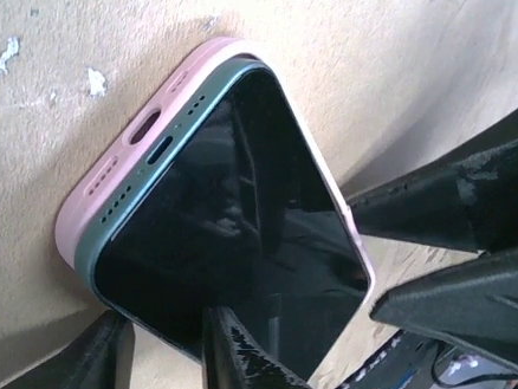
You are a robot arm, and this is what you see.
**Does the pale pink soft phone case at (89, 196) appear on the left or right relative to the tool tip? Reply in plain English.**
Compared with the jaws, the pale pink soft phone case at (89, 196) is off to the left.

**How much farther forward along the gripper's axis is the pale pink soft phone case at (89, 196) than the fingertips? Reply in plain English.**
The along-axis distance from the fingertips to the pale pink soft phone case at (89, 196) works out to 0.7 cm.

